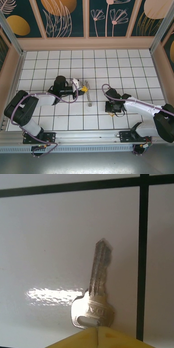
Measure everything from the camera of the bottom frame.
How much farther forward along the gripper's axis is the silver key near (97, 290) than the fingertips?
1.4 centimeters.
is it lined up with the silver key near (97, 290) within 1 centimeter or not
No.
